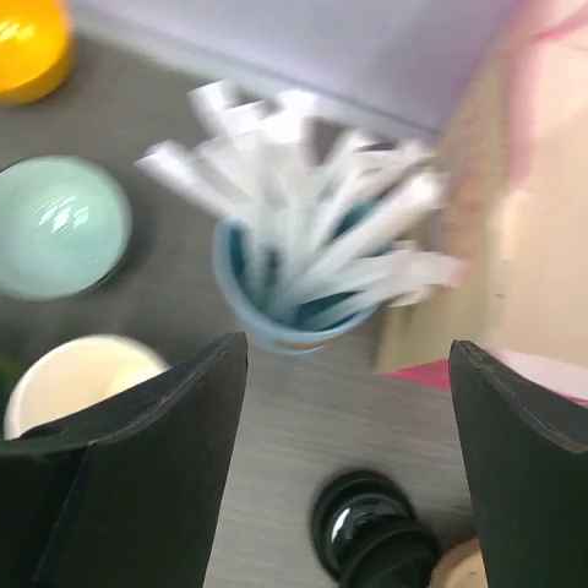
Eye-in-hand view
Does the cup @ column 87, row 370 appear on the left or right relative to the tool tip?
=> Left, no doubt.
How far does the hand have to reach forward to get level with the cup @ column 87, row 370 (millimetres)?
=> It's 63 mm.
